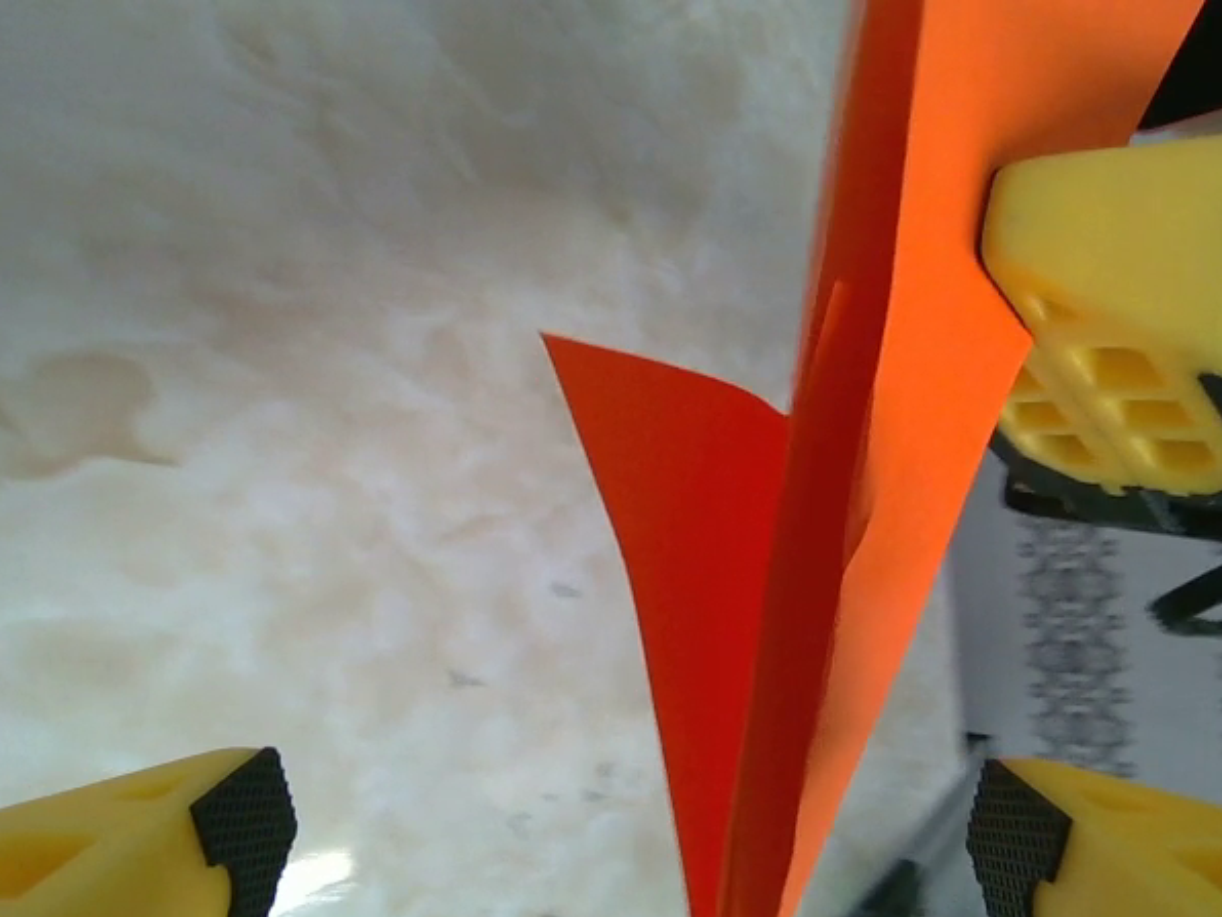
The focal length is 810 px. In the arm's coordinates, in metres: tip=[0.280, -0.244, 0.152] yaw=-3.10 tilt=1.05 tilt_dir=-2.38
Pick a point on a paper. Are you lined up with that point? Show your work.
Paper: pixel (802, 616)
Going straight down, the gripper lands at: (131, 708)
Error right in the image ≈ 0.017 m
Error up in the image ≈ 0.020 m
Image right, in the arm's axes = (cos(yaw), sin(yaw)) = (cos(-3.10), sin(-3.10)) = (-0.999, -0.042)
Image up, in the arm's axes = (-sin(yaw), cos(yaw)) = (0.042, -0.999)
Move = error right × image right + error up × image up = 0.017 × (-0.999, -0.042) + 0.020 × (0.042, -0.999) = (-0.016, -0.021) m
Target = tip + move = (0.280, -0.244) + (-0.016, -0.021) = (0.264, -0.265) m
Length of the move = √((-0.016)² + (-0.021)²) = 0.026 m
Lined up (within 0.02 m)? 0.026 ≥ 0.02, so no
